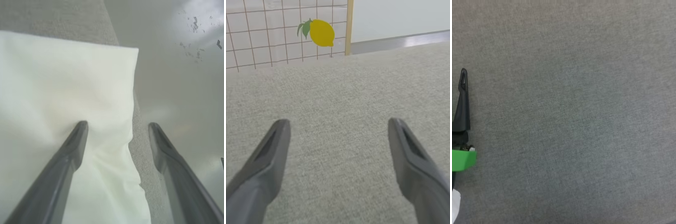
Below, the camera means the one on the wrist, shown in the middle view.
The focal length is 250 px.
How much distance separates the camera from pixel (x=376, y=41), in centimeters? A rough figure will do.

103 centimeters

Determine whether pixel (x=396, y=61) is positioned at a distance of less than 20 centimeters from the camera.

no

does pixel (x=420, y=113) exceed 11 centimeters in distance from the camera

yes

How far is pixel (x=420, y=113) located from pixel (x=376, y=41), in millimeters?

897 millimeters

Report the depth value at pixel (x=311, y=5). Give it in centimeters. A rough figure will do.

67 centimeters

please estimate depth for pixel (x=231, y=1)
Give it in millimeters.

590 millimeters

